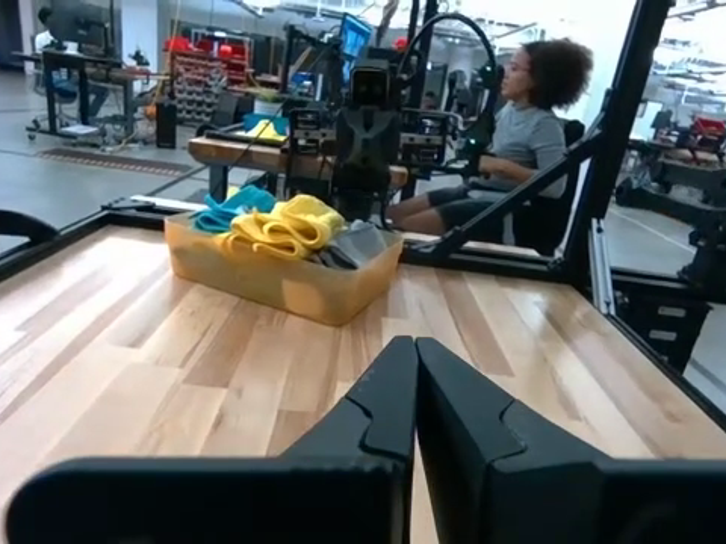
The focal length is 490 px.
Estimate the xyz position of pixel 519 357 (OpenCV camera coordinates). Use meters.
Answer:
(0.173, 0.094, 0.534)

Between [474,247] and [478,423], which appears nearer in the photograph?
[478,423]

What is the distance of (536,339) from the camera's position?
1.908 ft

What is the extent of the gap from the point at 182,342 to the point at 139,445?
14.3 centimetres

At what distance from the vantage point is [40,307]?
0.496m

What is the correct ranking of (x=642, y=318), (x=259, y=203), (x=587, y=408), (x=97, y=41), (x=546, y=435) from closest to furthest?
(x=546, y=435) < (x=587, y=408) < (x=259, y=203) < (x=642, y=318) < (x=97, y=41)

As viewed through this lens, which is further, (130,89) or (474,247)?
(130,89)

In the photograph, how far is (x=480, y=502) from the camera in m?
0.062

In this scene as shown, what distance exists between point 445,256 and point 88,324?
1.667ft

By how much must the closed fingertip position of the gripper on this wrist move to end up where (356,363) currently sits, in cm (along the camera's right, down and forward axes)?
(-2.0, 6.9, 36.8)

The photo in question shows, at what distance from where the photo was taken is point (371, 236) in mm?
621

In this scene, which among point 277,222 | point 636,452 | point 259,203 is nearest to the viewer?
point 636,452

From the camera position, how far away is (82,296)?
1.737 ft

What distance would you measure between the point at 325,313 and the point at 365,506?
507mm

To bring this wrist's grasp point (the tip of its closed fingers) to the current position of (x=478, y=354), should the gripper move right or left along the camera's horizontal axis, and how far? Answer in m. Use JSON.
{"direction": "right", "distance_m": 0.112}

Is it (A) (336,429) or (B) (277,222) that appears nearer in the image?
(A) (336,429)

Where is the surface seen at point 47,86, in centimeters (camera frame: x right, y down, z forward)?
(-319.8, -188.1, 503.1)

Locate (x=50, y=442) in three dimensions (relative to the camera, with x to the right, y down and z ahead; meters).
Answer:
(-0.210, 0.114, 0.331)

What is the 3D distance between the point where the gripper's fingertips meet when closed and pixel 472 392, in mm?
33

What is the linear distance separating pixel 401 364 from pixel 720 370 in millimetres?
3301

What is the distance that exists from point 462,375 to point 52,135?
6.244 metres

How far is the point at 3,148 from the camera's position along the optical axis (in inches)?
184.48

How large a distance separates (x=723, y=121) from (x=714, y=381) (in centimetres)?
290.5

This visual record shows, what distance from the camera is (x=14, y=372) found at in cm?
39.4

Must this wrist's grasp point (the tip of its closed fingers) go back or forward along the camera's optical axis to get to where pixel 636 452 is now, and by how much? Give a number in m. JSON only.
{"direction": "forward", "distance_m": 0.291}

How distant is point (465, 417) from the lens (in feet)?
0.224

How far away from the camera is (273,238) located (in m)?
0.541
